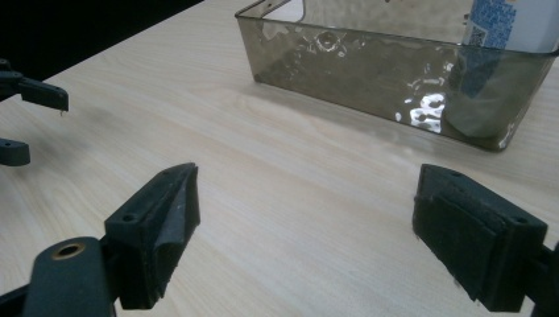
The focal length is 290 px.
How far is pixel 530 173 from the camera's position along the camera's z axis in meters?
0.194

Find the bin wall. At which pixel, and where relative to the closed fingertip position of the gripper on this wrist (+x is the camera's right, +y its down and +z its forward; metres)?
(368, 70), offset (0.063, -0.077, 0.117)

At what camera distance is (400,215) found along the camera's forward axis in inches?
7.41

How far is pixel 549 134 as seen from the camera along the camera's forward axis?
0.214 metres

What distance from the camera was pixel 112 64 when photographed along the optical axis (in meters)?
0.463

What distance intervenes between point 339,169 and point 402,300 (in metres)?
0.100

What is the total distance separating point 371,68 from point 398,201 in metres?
0.105

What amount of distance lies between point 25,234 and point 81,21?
704 millimetres

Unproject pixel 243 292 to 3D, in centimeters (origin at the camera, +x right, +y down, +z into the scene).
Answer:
(-2.1, 8.0, 17.1)

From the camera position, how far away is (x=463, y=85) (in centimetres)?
18.9

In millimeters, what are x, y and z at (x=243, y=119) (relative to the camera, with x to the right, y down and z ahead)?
(-37, -40, 294)

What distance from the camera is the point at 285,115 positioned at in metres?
0.286

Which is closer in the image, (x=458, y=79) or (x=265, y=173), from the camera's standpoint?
(x=458, y=79)

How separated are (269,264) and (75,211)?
180 mm

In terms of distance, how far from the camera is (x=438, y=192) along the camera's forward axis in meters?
0.085

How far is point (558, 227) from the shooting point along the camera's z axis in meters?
0.166

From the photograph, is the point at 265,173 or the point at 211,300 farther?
the point at 265,173

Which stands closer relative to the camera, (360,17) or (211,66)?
(360,17)
